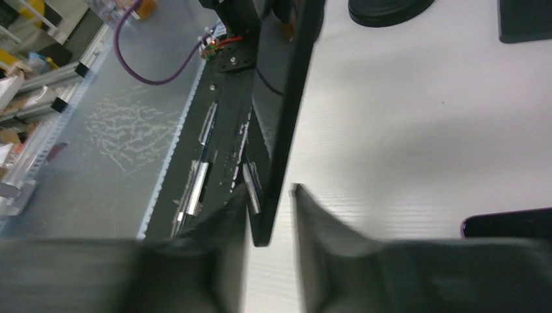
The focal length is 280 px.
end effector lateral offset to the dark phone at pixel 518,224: 0.174 metres to the right
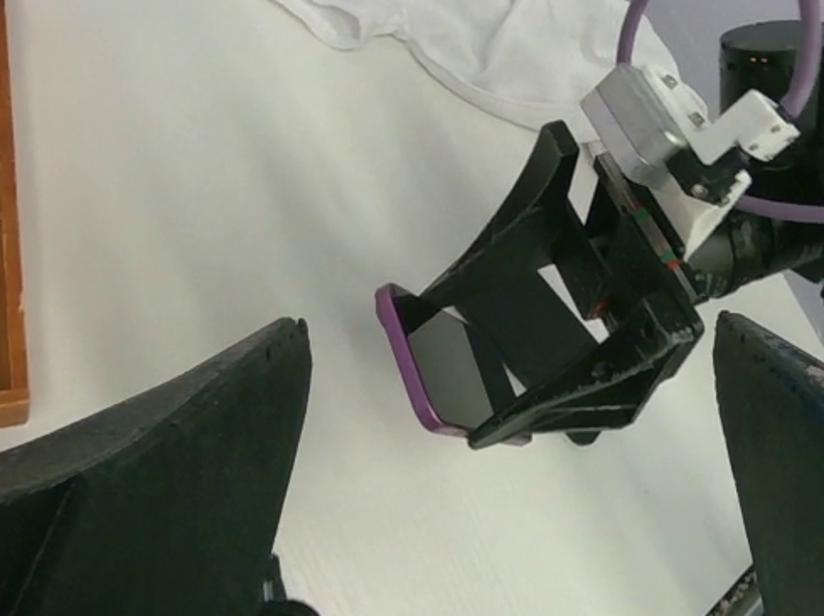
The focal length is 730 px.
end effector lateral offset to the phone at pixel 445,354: 0.032 metres to the left
